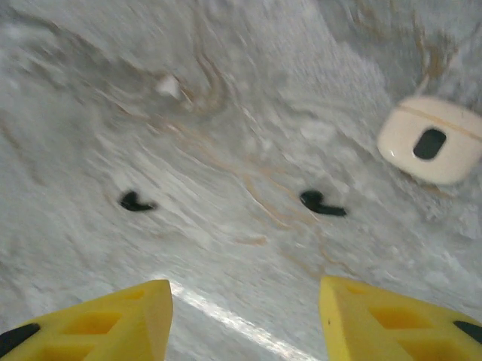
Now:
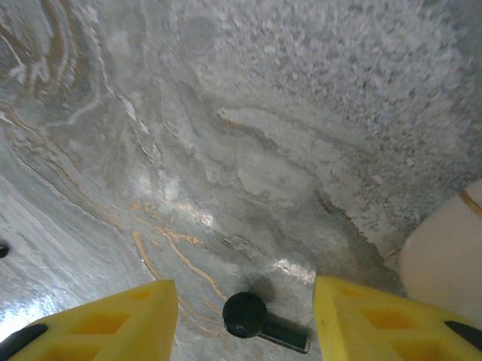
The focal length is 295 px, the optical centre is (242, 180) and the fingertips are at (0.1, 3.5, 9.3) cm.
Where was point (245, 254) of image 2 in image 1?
[307, 171]
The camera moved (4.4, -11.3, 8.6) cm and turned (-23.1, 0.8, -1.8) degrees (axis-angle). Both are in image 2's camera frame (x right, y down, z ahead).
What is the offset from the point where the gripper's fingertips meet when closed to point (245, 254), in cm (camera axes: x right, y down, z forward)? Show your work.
Match in image 1: (307, 171)
Lens distortion: small
Without the rotation = (307, 171) rotated by (23.1, -0.8, 1.8) degrees = (311, 46)
Parallax in y = 46 - 254 = -208 px
Pixels from centre = 46 - 180 = -134 px
Depth = (focal length * move down - pixels from centre * move ahead) / parallax = (295 * (-11.3) - (-134) * 8.6) / (-208) = (-3333.5 - (-1152.4)) / (-208) = -2181.1 / (-208) = 10.5 cm
Right of the camera = (x - centre x) * depth / focal length = (245 - 242) * 10.5 / 295 = 0.1 cm
Down from the camera = (y - centre y) * depth / focal length = (254 - 180) * 10.5 / 295 = 2.6 cm
From the fingertips = (right, down, depth) - fingertips = (0.1, 2.6, 10.5) - (0.1, 3.5, 9.3) = (0.0, -0.9, 1.2) cm
Is that point where the fingertips would close? maybe
